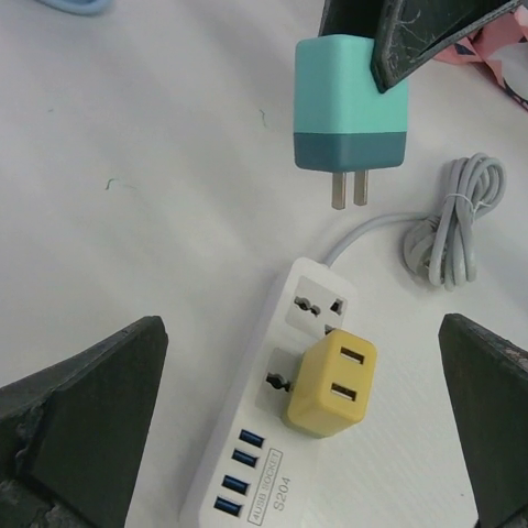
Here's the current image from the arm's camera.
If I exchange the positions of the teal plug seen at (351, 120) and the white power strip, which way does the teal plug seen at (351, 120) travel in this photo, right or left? Left
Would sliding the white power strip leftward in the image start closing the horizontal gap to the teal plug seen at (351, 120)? No
